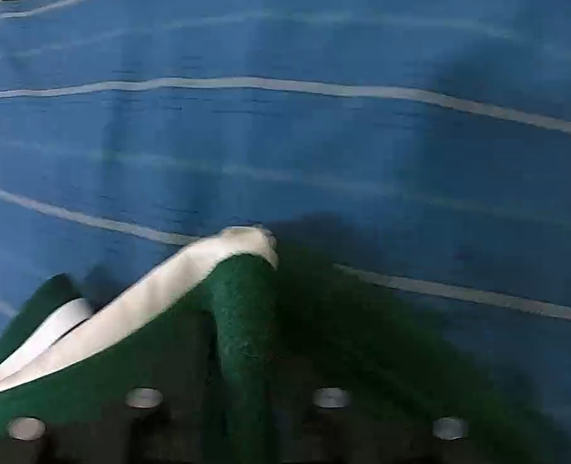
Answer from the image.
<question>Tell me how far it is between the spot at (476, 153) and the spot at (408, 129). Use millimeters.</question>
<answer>About 27 millimeters apart.</answer>
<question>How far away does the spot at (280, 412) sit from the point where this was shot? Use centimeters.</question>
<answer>Close to 8.0 centimeters.</answer>
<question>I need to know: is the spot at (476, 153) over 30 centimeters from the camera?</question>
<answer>no</answer>
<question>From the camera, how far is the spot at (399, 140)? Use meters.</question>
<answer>The spot at (399, 140) sits about 0.137 meters away.</answer>
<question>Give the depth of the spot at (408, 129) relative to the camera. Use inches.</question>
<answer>Depth: 5.3 inches.</answer>
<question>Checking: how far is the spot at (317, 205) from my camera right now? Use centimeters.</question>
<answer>Depth: 14.6 centimeters.</answer>
